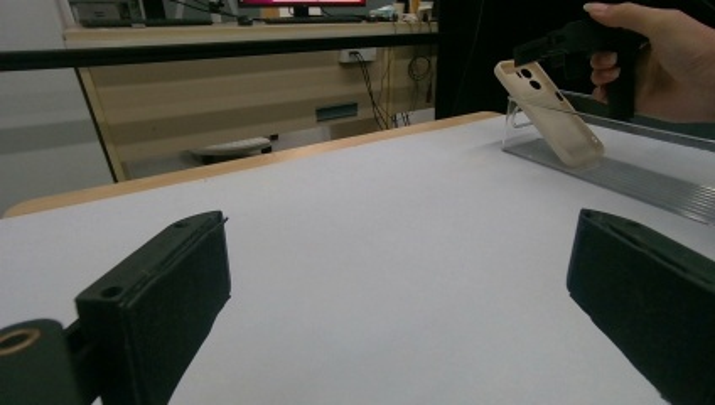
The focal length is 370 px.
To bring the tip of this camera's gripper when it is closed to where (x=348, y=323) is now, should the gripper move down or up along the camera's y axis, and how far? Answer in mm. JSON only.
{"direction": "down", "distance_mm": 67}

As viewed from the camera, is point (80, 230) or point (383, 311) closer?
point (383, 311)

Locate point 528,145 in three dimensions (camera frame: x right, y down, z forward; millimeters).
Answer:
(228, -76, 488)

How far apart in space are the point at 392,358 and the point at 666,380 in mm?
151

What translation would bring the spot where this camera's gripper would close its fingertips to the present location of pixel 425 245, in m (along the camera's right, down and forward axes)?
(0.046, 0.028, 0.188)

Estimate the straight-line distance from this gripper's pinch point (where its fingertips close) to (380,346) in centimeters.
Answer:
12.3

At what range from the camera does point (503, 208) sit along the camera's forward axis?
0.357m

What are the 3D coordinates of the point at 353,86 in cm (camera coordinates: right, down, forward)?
(-2.3, -51.9, 164.3)

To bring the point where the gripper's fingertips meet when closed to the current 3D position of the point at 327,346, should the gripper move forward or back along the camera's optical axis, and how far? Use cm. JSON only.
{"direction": "forward", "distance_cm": 9.8}

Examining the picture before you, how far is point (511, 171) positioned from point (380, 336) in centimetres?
30.5

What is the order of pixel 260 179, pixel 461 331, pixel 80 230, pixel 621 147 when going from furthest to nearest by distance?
pixel 621 147
pixel 260 179
pixel 80 230
pixel 461 331

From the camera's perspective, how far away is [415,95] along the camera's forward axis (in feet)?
6.015

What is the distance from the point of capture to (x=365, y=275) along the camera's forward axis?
10.52 inches

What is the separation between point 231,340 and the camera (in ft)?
0.709

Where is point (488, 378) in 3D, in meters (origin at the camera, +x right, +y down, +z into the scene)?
(0.068, 0.092, 0.191)

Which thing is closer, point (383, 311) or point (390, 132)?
point (383, 311)

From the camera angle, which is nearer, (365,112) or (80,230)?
(80,230)

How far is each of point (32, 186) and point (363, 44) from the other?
3.850 feet

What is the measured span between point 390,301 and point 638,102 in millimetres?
370

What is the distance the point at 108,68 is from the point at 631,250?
1461 mm

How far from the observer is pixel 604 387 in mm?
185

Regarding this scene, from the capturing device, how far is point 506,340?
21.4cm

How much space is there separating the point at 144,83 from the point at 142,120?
12.9cm

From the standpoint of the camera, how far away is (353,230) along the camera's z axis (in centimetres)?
32.4

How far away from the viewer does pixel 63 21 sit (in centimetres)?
110.7

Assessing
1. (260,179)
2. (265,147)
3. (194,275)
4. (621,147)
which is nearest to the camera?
(194,275)

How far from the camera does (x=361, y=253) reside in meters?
0.293
